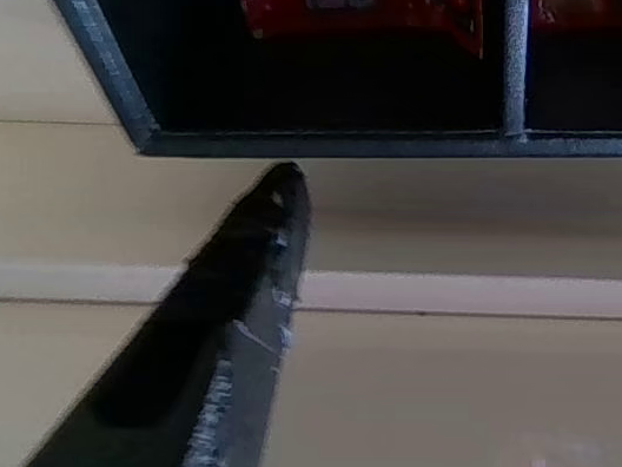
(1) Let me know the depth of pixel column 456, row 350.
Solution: about 0.176m
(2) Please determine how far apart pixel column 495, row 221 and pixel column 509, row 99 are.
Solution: about 0.047m
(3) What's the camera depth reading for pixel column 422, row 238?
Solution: about 0.187m
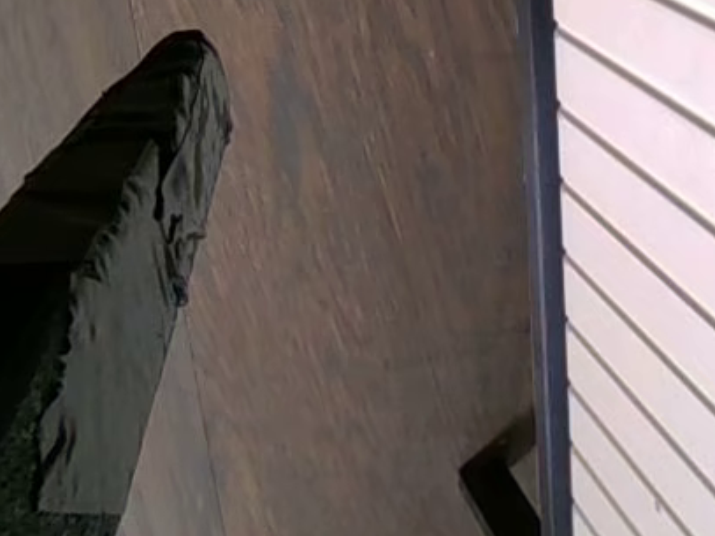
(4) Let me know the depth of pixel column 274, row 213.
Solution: about 0.414m
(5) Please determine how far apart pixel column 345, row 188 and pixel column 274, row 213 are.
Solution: about 0.026m
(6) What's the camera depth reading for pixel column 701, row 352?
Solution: about 0.230m
